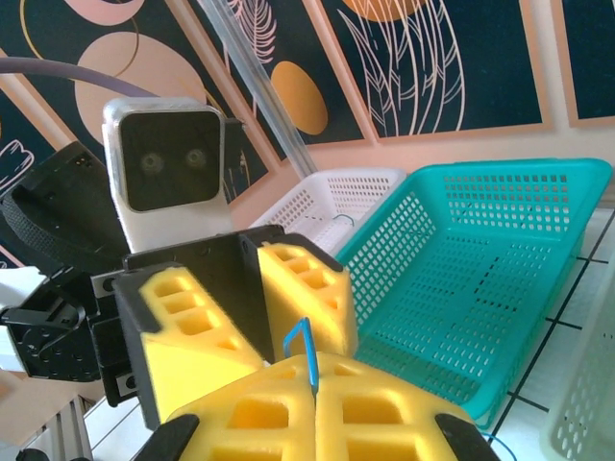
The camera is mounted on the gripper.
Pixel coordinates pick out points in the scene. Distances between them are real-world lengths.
How far does the spot at pixel column 211, row 67 sit from the spot at pixel column 312, row 128? Answer in a sentence. The distance is about 0.262 m.
What distance separates the spot at pixel column 211, row 67 from the camera? Tell me briefly. Roughly 0.841 m from the viewpoint.
How far does the spot at pixel column 118, row 47 lie from the point of view of this shot? Tell me briefly. Roughly 0.731 m from the viewpoint.
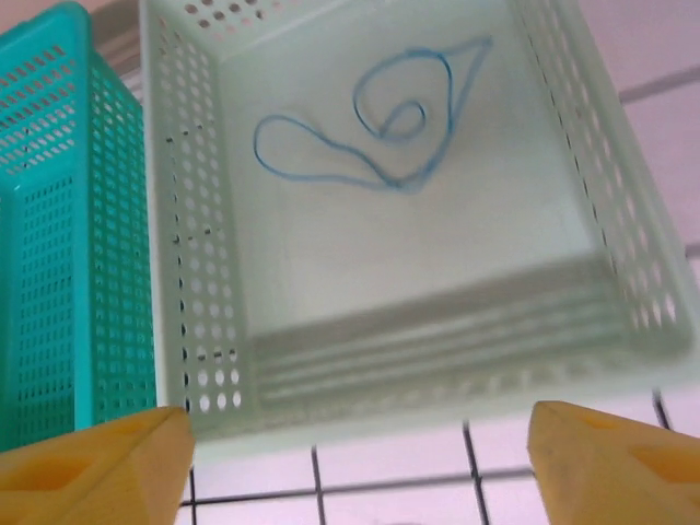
How far does the spot at pixel column 222, row 311 sit from the spot at pixel column 74, row 244? Answer in a sentence. The distance is about 0.095 m.
What distance separates the spot at pixel column 158, row 149 from the camera? Tell me briefly. Roughly 0.281 m from the viewpoint.
How far does the spot at pixel column 226, row 380 lie from the point of view of this shot? Tell me briefly. Roughly 0.273 m from the viewpoint.
